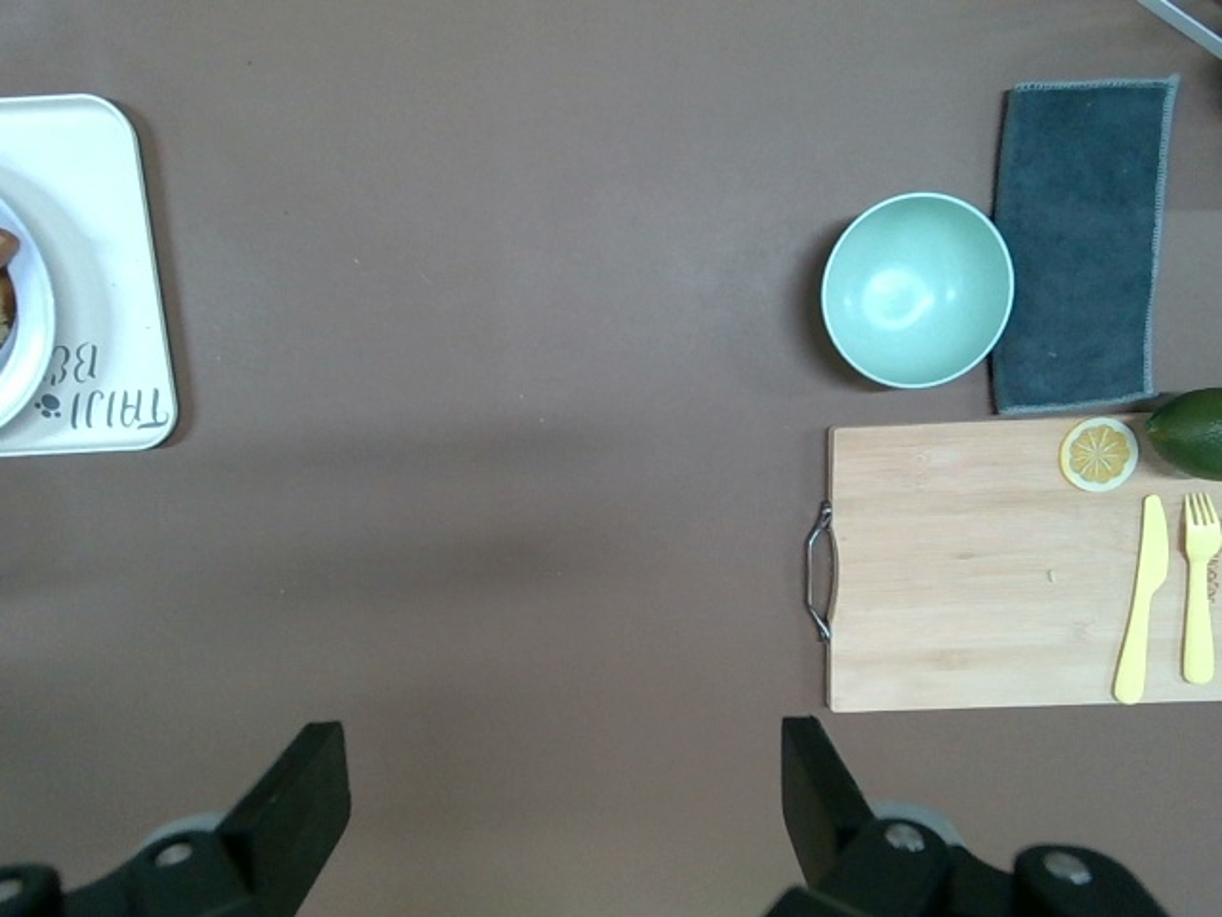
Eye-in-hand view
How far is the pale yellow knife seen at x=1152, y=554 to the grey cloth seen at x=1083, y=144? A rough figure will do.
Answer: 0.32 m.
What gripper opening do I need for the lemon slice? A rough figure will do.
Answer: 0.06 m.
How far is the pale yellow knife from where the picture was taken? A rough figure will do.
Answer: 0.58 m.
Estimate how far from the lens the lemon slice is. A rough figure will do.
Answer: 0.57 m.
